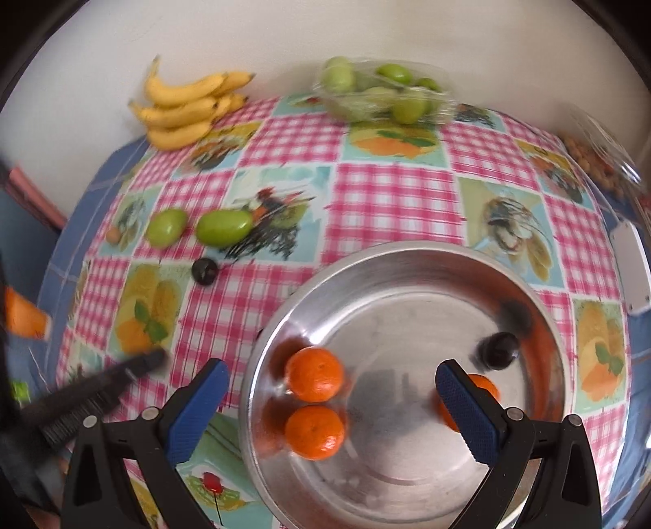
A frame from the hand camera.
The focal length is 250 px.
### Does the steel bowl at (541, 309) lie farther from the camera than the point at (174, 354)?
Nope.

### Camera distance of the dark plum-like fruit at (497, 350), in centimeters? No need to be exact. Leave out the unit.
14

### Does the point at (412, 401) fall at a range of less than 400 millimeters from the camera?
Yep.

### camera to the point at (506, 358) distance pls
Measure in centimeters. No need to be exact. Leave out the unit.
14

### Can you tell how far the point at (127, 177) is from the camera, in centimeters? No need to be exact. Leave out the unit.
33

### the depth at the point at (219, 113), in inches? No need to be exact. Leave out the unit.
12

